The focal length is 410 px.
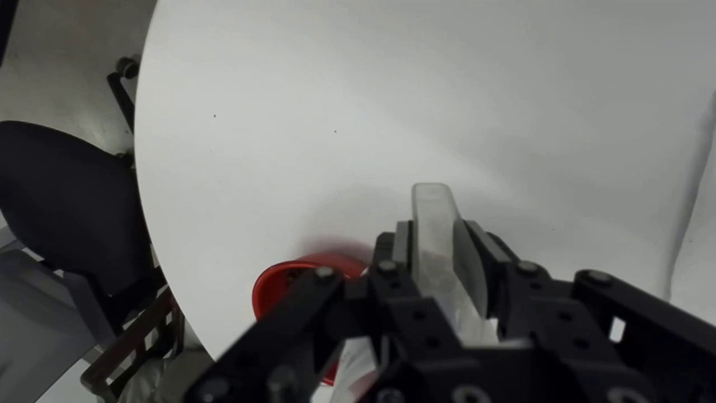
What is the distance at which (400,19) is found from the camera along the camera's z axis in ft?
0.899

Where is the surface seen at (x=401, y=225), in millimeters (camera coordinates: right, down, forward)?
(17, 9, 162)

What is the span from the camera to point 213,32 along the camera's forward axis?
1.089ft

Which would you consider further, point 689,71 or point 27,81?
point 27,81

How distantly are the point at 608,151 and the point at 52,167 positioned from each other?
1145 millimetres

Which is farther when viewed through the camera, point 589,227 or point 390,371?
point 589,227

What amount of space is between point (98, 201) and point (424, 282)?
1045 mm

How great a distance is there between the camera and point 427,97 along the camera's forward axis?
11.63 inches

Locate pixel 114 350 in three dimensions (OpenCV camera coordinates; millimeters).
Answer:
(-476, 288, 804)

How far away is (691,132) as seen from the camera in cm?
24.7

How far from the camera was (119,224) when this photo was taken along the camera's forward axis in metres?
0.987

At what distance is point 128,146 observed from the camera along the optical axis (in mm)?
1706

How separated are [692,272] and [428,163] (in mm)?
194

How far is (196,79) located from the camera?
0.364 metres

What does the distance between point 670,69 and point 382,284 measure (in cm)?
23.0

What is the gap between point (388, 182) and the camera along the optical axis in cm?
34.7

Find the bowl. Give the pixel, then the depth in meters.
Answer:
(272, 285), 0.409 meters

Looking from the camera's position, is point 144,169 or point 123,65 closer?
point 144,169
